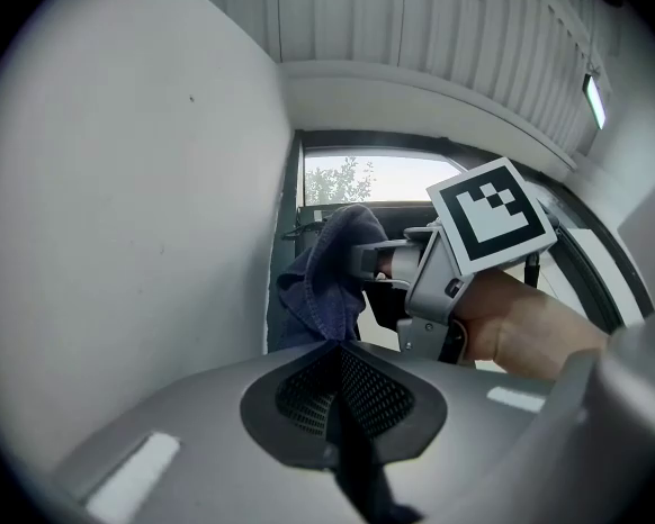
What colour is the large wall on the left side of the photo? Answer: The wall on the left is white.
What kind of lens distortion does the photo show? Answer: Wide-angle, fisheye-like distortion
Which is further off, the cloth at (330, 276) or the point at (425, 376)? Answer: cloth at (330, 276)
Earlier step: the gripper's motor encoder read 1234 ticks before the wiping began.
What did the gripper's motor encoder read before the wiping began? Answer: 1234 ticks
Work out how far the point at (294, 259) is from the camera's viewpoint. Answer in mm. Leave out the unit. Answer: 221
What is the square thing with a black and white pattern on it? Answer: A fiducial marker tag
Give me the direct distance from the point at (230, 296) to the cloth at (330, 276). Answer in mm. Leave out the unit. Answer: 85
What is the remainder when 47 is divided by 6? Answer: The remainder is 5, because 6 times 7 is 42.
